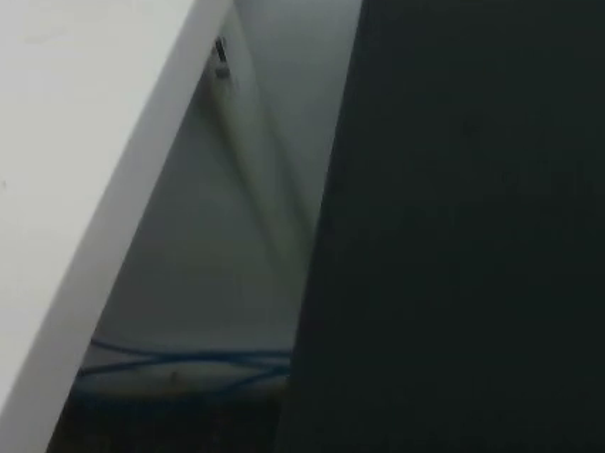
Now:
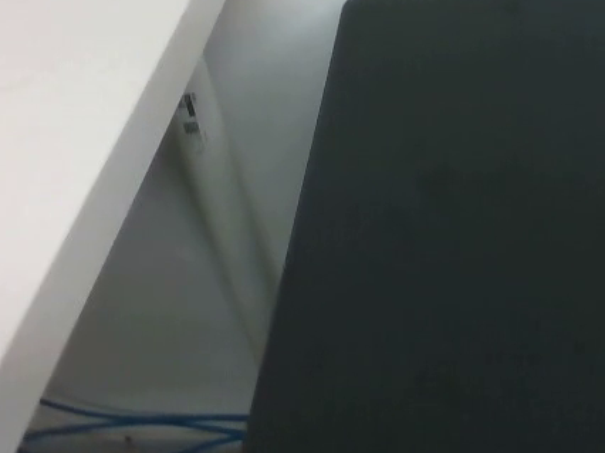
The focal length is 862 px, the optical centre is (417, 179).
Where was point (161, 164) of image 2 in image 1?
[195, 110]
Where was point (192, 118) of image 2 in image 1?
[223, 64]
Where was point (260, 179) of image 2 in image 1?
[293, 124]
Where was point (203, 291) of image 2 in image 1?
[241, 235]
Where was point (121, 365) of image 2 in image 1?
[165, 306]
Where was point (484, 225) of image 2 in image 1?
[518, 173]
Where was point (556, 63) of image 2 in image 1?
[590, 3]
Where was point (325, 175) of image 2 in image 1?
[357, 124]
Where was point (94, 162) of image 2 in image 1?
[128, 118]
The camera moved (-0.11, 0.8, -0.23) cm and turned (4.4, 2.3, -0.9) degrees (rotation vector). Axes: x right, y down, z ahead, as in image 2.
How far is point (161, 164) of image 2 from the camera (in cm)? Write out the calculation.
Match in image 1: (195, 110)
Lens distortion: small
With the camera's turn undone = (195, 110) rotated by (-4.4, -2.3, 0.9) degrees = (159, 172)
Shift in y = 172 - 164 = 8 px, too small to triangulate
Estimated depth ≈ 70.9 cm
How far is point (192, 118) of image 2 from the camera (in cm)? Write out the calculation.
Match in image 1: (223, 64)
Lens distortion: small
With the camera's turn undone = (223, 64) rotated by (-4.4, -2.3, 0.9) degrees = (189, 127)
Shift in y = 127 - 118 = 9 px, too small to triangulate
Estimated depth ≈ 59.6 cm
